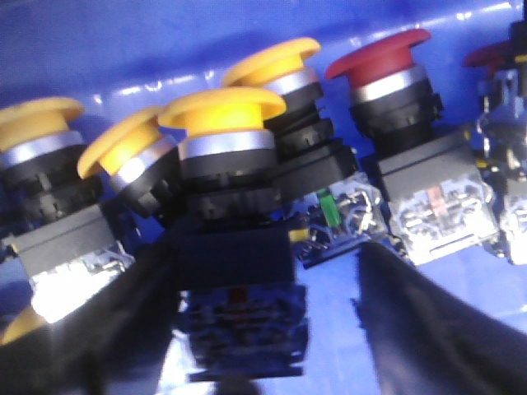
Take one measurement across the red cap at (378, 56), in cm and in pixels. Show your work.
Actual span ~ 1.2 cm
Edge pixels: (373, 43), (386, 76)
Apparent span = sqrt((386 - 373)**2 + (76 - 43)**2) = 35 px
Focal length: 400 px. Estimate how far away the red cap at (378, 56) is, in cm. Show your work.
Distance = focal length * actual span / apparent span = 400 * 1.2 / 35 = 13.7 cm
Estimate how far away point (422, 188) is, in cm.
14.2
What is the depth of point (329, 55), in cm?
17.1
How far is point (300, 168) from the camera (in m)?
0.140
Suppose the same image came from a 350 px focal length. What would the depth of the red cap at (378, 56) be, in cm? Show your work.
Distance = focal length * actual span / apparent span = 350 * 1.2 / 35 = 12.0 cm
